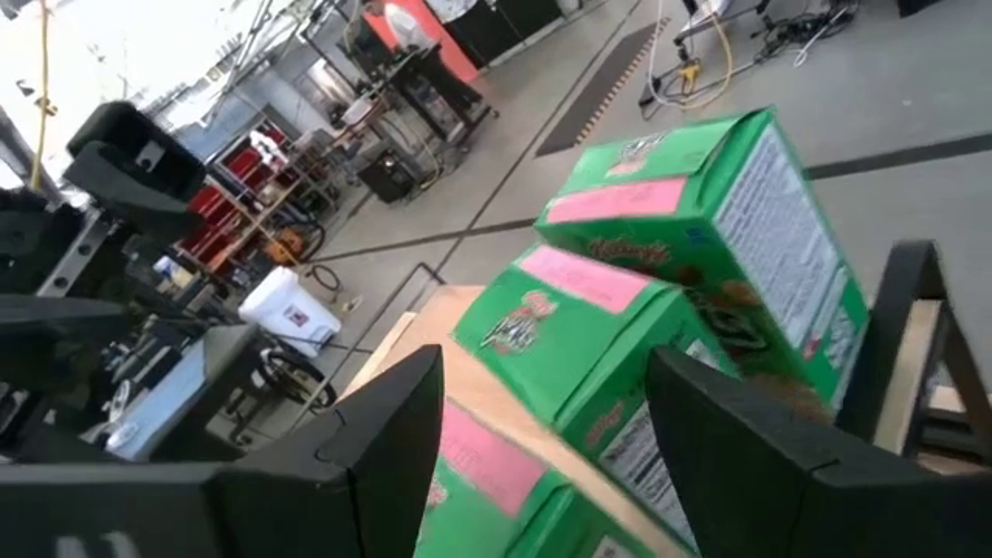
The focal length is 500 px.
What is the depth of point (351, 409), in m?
0.074
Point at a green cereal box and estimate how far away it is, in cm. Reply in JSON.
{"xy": [684, 203], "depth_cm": 13.0}
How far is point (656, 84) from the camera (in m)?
3.035
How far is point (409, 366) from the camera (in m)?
0.092
